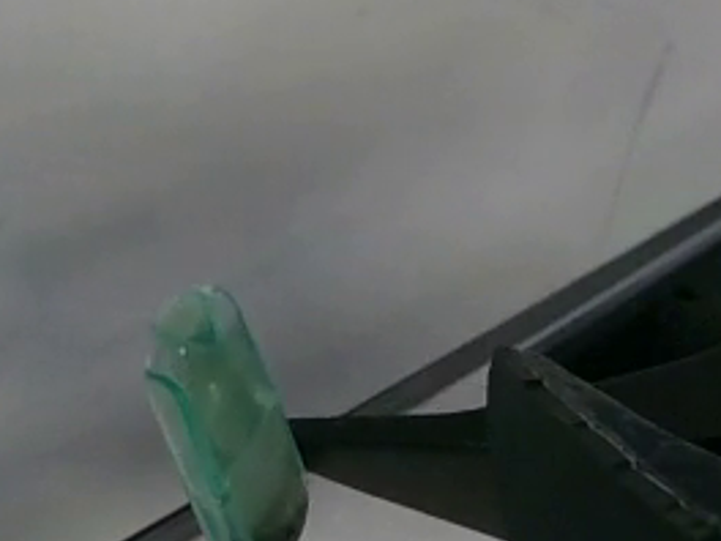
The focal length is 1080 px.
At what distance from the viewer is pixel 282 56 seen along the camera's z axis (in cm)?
34.2

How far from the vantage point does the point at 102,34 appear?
0.968 ft

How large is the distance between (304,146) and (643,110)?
7.94 inches

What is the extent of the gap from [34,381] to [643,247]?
1.020 ft

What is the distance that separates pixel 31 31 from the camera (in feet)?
0.92

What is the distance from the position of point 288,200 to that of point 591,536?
25.6 centimetres

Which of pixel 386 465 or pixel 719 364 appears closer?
pixel 719 364

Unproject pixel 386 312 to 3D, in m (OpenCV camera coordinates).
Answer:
(0.009, 0.015, 0.397)

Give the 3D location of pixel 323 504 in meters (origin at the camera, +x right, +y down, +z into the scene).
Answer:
(-0.014, 0.083, 0.385)

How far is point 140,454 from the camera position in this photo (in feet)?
1.08

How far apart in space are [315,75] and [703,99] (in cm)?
24.8

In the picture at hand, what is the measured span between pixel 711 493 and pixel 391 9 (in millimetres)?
300

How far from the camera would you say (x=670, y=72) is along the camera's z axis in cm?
50.2

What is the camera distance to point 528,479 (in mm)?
129

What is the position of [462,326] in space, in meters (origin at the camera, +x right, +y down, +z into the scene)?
(0.039, 0.022, 0.429)

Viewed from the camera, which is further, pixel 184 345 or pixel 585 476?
pixel 184 345

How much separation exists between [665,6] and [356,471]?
0.34 m

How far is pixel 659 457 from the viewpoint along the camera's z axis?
4.06 inches

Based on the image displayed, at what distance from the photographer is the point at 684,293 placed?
0.52m

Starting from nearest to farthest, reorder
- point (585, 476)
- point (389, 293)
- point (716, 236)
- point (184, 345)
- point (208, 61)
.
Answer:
1. point (585, 476)
2. point (184, 345)
3. point (208, 61)
4. point (389, 293)
5. point (716, 236)

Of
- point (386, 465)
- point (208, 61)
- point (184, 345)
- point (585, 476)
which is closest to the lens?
point (585, 476)

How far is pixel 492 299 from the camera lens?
0.44 meters
